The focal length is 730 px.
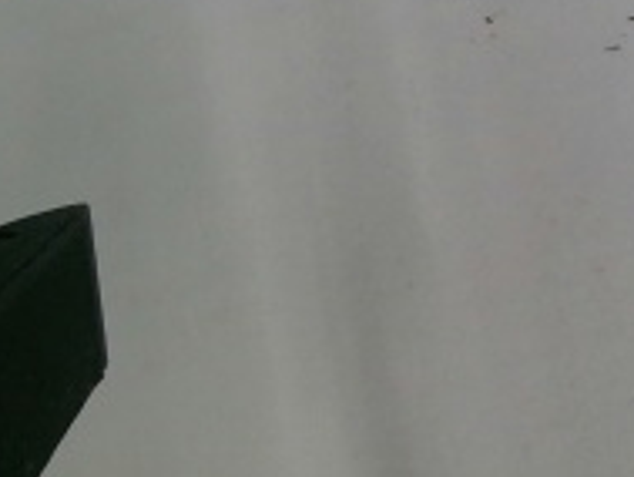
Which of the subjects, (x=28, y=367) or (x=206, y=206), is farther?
(x=206, y=206)

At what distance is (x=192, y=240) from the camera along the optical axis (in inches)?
8.96

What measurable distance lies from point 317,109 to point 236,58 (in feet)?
0.100

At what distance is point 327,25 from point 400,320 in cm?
9.6

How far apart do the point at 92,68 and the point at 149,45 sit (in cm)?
1.9

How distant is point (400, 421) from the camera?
22.0cm

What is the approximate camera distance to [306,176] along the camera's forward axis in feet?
0.746

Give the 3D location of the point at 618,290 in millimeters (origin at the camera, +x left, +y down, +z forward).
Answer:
(-93, 16, 220)

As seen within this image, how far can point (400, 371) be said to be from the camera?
0.221 m

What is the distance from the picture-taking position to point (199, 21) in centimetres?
23.3

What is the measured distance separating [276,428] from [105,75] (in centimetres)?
12.1

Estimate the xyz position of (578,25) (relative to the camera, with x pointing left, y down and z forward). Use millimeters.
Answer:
(-85, -69, 228)

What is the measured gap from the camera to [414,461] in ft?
0.718

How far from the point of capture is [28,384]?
0.081 meters

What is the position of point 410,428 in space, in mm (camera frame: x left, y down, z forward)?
(-28, 56, 220)

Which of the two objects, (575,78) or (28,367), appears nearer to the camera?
(28,367)

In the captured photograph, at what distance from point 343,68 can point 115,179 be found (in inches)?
3.11

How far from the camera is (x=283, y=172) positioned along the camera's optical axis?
0.228 meters

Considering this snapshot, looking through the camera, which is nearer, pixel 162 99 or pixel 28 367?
pixel 28 367

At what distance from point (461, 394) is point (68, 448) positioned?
117 millimetres

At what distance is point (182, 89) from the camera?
232 mm
